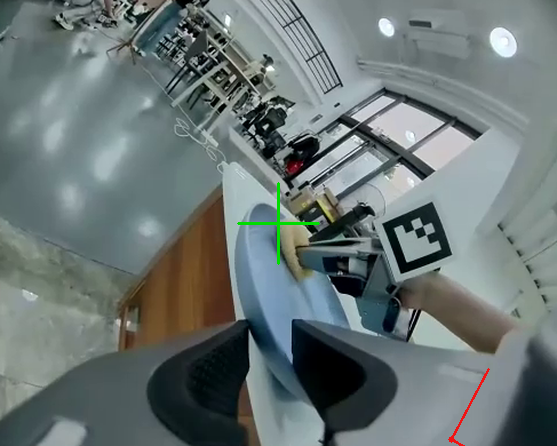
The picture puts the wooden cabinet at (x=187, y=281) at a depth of 0.8 ft.
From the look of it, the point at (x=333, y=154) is 14.2 ft from the camera.
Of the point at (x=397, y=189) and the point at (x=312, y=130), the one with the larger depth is the point at (x=312, y=130).
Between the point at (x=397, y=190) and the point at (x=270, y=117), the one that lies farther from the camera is the point at (x=270, y=117).
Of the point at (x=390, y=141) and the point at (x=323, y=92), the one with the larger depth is the point at (x=323, y=92).
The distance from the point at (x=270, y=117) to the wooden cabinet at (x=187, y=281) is 14.6 ft.
